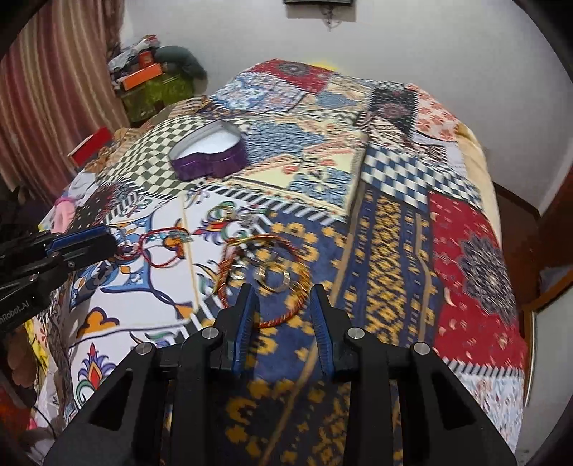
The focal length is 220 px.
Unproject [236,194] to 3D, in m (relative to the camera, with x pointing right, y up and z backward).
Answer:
(-0.037, 0.037, -0.188)

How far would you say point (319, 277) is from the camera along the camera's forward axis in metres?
0.137

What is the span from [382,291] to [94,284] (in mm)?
202

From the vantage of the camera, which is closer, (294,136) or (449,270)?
(449,270)

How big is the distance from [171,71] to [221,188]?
1.645m

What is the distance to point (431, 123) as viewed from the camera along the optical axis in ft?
1.404

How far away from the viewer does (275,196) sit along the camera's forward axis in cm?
18.4

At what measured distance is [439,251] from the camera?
17.1cm

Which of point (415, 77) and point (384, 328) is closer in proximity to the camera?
point (384, 328)

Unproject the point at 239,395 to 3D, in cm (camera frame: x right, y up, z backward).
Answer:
(-1.7, -6.8, -7.6)

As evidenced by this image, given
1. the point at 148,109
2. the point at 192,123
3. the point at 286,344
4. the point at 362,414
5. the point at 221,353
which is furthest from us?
the point at 148,109

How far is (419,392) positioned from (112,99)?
206.7 cm

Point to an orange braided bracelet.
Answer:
(283,312)

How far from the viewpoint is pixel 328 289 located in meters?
0.132

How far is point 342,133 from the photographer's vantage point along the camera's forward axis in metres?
0.268

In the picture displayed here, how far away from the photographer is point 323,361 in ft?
0.243

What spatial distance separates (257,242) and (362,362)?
0.109 metres

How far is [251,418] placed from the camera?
71mm
